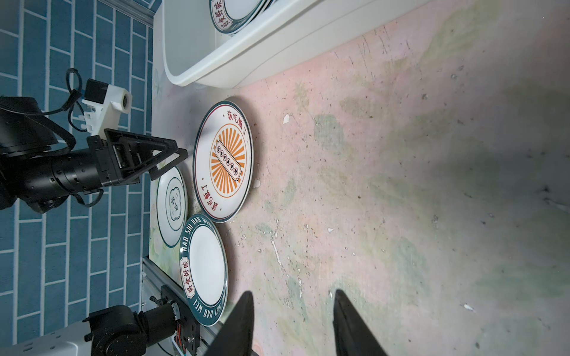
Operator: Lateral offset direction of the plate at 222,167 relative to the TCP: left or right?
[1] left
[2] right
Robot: 1
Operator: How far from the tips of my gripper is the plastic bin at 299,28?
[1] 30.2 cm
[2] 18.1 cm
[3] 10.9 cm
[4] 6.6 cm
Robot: 2
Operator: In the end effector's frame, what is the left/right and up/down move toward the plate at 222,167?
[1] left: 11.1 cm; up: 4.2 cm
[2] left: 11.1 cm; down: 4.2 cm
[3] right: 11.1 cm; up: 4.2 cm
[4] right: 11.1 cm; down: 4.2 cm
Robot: 2
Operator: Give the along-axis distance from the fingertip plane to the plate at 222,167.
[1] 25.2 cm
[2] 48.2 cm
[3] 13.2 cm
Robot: 1
